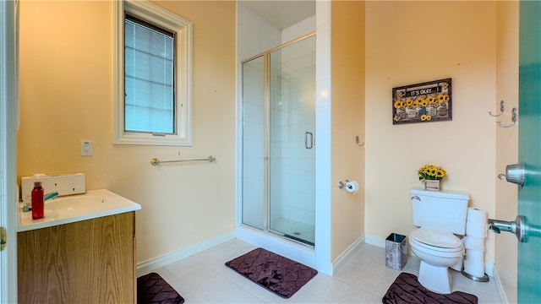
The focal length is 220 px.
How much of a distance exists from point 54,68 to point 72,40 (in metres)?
0.25

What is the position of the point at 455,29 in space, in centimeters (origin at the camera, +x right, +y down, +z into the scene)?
(173, -115, 209)

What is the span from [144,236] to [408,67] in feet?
9.97

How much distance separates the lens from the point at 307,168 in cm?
260

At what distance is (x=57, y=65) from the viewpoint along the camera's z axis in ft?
4.97

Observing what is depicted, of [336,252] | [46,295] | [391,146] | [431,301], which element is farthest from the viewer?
[391,146]

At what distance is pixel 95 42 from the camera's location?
5.50 feet

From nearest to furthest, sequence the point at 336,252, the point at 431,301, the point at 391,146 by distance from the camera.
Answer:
the point at 431,301, the point at 336,252, the point at 391,146

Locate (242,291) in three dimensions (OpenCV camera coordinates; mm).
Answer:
(-219, 1081, 1725)

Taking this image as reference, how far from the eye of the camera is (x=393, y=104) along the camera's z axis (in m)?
2.40

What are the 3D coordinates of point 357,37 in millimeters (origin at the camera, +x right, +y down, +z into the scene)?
(950, -1244, 2424)

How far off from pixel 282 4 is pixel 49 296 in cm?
323

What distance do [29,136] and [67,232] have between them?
2.65 ft

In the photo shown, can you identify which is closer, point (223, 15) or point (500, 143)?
point (500, 143)

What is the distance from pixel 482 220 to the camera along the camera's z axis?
1.86 m

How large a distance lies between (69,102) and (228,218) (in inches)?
71.7

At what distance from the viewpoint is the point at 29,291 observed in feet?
3.23

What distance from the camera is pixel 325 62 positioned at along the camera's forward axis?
6.31ft

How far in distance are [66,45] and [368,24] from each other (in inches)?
112

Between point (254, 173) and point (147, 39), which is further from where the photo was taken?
point (254, 173)

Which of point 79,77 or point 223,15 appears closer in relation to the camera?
point 79,77

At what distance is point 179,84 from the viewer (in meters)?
2.20

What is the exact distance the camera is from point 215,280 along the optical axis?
1860 millimetres
